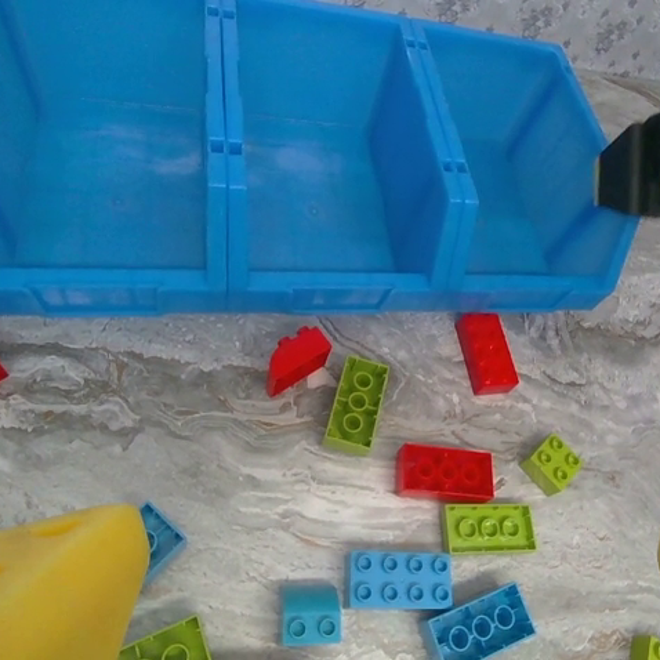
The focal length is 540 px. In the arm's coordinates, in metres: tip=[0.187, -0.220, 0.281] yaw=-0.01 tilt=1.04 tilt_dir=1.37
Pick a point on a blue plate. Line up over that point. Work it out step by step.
Blue plate: at (401, 579)
Where the gripper would land: (259, 628)
Error right in the image ≈ 0.078 m
Error up in the image ≈ 0.027 m
Image right, in the arm's axes = (cos(yaw), sin(yaw)) = (cos(-0.01), sin(-0.01)) = (1.000, -0.010)
Image up, in the arm's axes = (-sin(yaw), cos(yaw)) = (0.010, 1.000)
Move = error right × image right + error up × image up = 0.078 × (1.000, -0.010) + 0.027 × (0.010, 1.000) = (0.078, 0.026) m
Goal = tip + move = (0.187, -0.220) + (0.078, 0.026) = (0.265, -0.194) m
Distance to move = √(0.078² + 0.026²) = 0.082 m
Lined up before the move (within 0.02 m)? 0.082 ≥ 0.02, so no
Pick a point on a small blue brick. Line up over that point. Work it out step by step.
Small blue brick: at (314, 612)
Where the gripper would land: (259, 628)
Error right in the image ≈ 0.026 m
Error up in the image ≈ 0.007 m
Image right, in the arm's axes = (cos(yaw), sin(yaw)) = (cos(-0.01), sin(-0.01)) = (1.000, -0.010)
Image up, in the arm's axes = (-sin(yaw), cos(yaw)) = (0.010, 1.000)
Move = error right × image right + error up × image up = 0.026 × (1.000, -0.010) + 0.007 × (0.010, 1.000) = (0.026, 0.007) m
Goal = tip + move = (0.187, -0.220) + (0.026, 0.007) = (0.213, -0.213) m
Distance to move = √(0.026² + 0.007²) = 0.027 m
Lined up before the move (within 0.02 m)? 0.027 ≥ 0.02, so no
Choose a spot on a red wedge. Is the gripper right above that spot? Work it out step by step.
Red wedge: at (298, 358)
Where the gripper would land: (259, 628)
Error right in the image ≈ 0.001 m
Error up in the image ≈ 0.158 m
Image right, in the arm's axes = (cos(yaw), sin(yaw)) = (cos(-0.01), sin(-0.01)) = (1.000, -0.010)
Image up, in the arm's axes = (-sin(yaw), cos(yaw)) = (0.010, 1.000)
Move = error right × image right + error up × image up = 0.001 × (1.000, -0.010) + 0.158 × (0.010, 1.000) = (0.003, 0.158) m
Goal = tip + move = (0.187, -0.220) + (0.003, 0.158) = (0.190, -0.062) m
Distance to move = √(0.003² + 0.158²) = 0.158 m
Lined up (within 0.02 m)? 0.158 ≥ 0.02, so no
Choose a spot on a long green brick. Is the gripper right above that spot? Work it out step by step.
Long green brick: at (358, 403)
Where the gripper would land: (259, 628)
Error right in the image ≈ 0.048 m
Error up in the image ≈ 0.139 m
Image right, in the arm's axes = (cos(yaw), sin(yaw)) = (cos(-0.01), sin(-0.01)) = (1.000, -0.010)
Image up, in the arm's axes = (-sin(yaw), cos(yaw)) = (0.010, 1.000)
Move = error right × image right + error up × image up = 0.048 × (1.000, -0.010) + 0.139 × (0.010, 1.000) = (0.049, 0.139) m
Goal = tip + move = (0.187, -0.220) + (0.049, 0.139) = (0.236, -0.081) m
Distance to move = √(0.049² + 0.139²) = 0.147 m
Lined up (within 0.02 m)? 0.147 ≥ 0.02, so no
